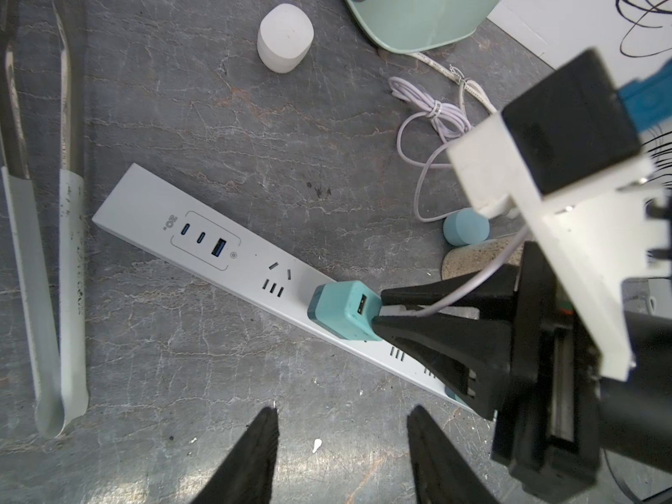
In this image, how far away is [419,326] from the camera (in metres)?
0.147

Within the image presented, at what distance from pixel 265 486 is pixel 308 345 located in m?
0.171

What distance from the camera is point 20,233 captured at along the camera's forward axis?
171mm

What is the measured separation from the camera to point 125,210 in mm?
184

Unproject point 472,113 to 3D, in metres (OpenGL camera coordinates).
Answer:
(0.198, 0.188, -0.406)

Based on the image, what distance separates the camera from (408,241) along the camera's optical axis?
0.319 m

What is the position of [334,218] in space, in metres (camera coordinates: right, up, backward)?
(-0.001, 0.031, -0.283)

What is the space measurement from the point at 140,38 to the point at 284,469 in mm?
346

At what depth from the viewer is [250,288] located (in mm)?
209

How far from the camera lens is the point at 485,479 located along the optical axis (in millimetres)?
315

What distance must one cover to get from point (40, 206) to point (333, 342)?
0.225 m

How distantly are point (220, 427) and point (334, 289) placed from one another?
13.4 cm

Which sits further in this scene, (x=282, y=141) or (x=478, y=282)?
(x=282, y=141)

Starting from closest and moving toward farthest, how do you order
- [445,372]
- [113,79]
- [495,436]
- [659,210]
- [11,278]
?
[659,210] < [495,436] < [445,372] < [11,278] < [113,79]

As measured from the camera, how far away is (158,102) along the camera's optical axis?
23.1 cm

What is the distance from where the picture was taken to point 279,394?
0.236 meters

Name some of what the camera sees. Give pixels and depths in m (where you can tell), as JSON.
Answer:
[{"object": "white rounded box", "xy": [285, 37], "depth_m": 0.261}, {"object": "teal USB adapter", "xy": [340, 316], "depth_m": 0.176}, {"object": "thin pale cable", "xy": [424, 175]}, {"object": "white power strip", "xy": [150, 213], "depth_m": 0.189}]

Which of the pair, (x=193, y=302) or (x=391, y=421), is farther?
(x=391, y=421)
